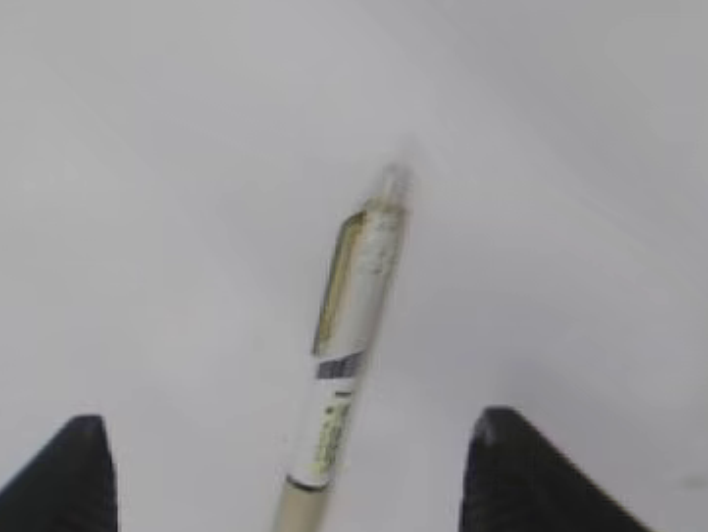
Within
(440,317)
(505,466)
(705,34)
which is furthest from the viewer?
(440,317)

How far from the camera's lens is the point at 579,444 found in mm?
269

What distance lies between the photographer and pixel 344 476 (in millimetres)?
284

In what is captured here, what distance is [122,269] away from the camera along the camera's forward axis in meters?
0.288

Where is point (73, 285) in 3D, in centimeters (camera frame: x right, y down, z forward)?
(-8.6, 0.6, 29.2)

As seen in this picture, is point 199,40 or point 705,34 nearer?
point 705,34

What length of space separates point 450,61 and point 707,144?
0.069 metres

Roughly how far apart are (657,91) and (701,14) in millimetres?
21

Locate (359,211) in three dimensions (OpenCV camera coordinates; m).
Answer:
(0.002, -0.015, 0.268)

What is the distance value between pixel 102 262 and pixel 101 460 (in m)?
0.189

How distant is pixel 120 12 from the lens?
0.278m

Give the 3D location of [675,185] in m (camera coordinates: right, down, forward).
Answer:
(0.083, -0.021, 0.256)

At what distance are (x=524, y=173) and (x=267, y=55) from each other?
0.079m

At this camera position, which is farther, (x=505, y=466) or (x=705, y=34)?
(x=705, y=34)

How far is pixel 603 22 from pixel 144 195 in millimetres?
137

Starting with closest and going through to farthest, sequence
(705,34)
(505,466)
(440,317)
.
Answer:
(505,466) < (705,34) < (440,317)

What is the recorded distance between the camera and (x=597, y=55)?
255mm

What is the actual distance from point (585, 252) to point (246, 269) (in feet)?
0.312

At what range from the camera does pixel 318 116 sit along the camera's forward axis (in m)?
0.271

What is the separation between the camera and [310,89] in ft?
0.886

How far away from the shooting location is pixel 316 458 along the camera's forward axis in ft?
0.903

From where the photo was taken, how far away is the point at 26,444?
30.3 centimetres

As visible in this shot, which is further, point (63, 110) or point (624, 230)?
point (63, 110)
